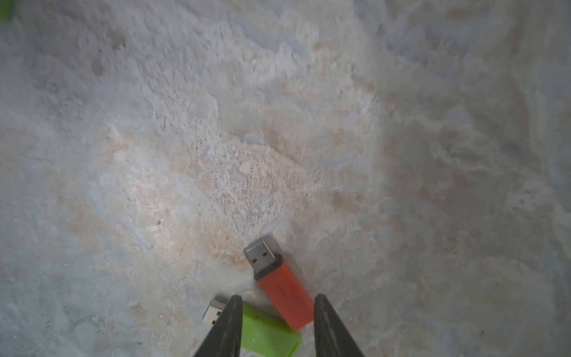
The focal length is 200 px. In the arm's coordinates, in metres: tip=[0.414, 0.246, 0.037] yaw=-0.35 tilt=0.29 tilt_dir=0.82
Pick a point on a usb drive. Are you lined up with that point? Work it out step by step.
Usb drive: pixel (282, 290)
Going straight down, the gripper lands at: (276, 290)
Offset right in the image ≈ 0.004 m
Offset up in the image ≈ -0.001 m
Image right, in the arm's axes = (cos(yaw), sin(yaw)) = (cos(-0.35), sin(-0.35)) = (0.939, -0.343)
Image up, in the arm's axes = (-sin(yaw), cos(yaw)) = (0.343, 0.939)
Move = offset right · image right + offset up · image up = 0.004 · (0.939, -0.343) + (-0.001) · (0.343, 0.939) = (0.003, -0.002) m
Target = tip + move = (0.414, 0.246) + (0.003, -0.002) = (0.417, 0.244) m
Length of the move = √(0.003² + (-0.002)²) = 0.004 m
Lined up (within 0.02 m)? 0.004 < 0.02, so yes
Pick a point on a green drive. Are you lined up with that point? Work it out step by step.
Green drive: pixel (268, 335)
Going straight down, the gripper lands at: (276, 290)
Offset right in the image ≈ -0.004 m
Offset up in the image ≈ -0.028 m
Image right, in the arm's axes = (cos(yaw), sin(yaw)) = (cos(-0.35), sin(-0.35)) = (0.939, -0.343)
Image up, in the arm's axes = (-sin(yaw), cos(yaw)) = (0.343, 0.939)
Move = offset right · image right + offset up · image up = -0.004 · (0.939, -0.343) + (-0.028) · (0.343, 0.939) = (-0.013, -0.025) m
Target = tip + move = (0.414, 0.246) + (-0.013, -0.025) = (0.401, 0.221) m
Length of the move = √((-0.013)² + (-0.025)²) = 0.028 m
Lined up (within 0.02 m)? 0.028 ≥ 0.02, so no
